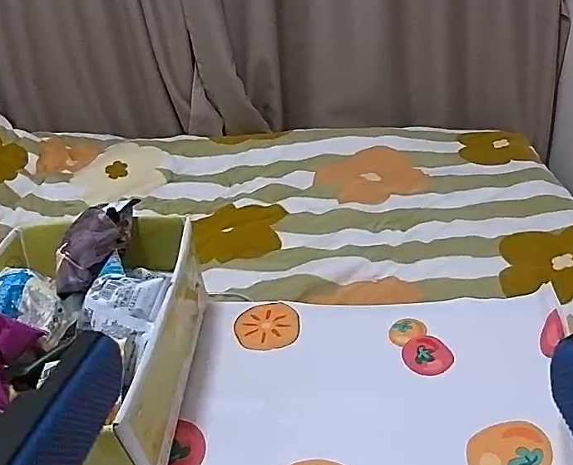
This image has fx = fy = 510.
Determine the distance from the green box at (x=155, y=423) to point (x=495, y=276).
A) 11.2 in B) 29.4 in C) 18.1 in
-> B
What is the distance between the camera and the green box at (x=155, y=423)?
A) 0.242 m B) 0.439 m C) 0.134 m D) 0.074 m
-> B
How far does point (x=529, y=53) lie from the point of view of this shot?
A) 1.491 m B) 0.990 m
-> A
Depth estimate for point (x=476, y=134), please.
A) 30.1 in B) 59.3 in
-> B
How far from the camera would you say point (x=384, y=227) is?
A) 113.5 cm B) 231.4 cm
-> A
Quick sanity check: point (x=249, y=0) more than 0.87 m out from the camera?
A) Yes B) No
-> A
